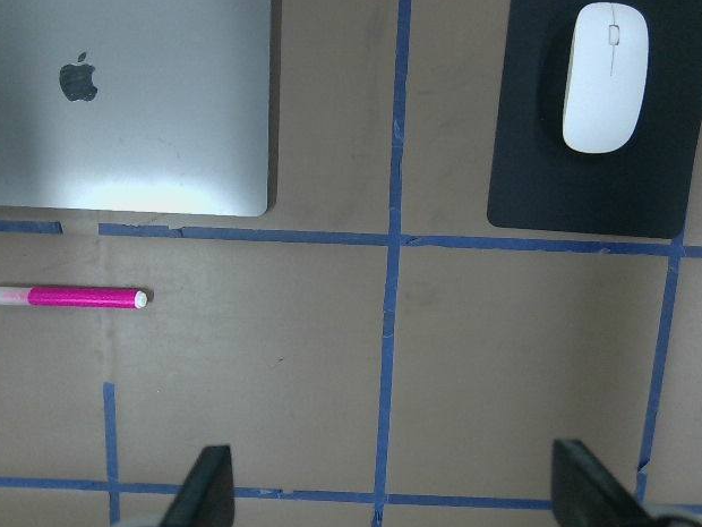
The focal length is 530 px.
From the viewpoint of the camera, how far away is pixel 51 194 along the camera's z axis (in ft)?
1.420

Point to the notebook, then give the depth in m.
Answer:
(134,95), 0.419 m

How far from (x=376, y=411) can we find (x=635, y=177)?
0.296 meters

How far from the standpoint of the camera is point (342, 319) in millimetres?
456

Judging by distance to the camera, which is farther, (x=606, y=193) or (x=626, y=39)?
(x=606, y=193)

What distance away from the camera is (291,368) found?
46.4cm

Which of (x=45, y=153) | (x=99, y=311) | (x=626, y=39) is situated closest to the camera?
(x=626, y=39)

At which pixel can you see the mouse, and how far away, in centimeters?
[605, 76], 39.9 centimeters

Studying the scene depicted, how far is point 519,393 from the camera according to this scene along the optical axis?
0.466 metres

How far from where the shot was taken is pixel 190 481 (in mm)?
125

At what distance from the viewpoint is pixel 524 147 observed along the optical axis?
1.412 feet

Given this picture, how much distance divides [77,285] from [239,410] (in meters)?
0.178

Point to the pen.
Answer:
[68, 297]

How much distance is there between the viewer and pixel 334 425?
473 mm

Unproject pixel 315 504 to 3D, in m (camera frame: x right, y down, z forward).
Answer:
(-0.033, 0.223, 0.486)

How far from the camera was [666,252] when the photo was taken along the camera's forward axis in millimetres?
444

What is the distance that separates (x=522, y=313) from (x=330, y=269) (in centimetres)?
17.0

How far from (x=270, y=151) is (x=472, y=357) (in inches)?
9.72

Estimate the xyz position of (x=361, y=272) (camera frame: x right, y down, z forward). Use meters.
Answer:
(0.009, 0.008, 0.449)
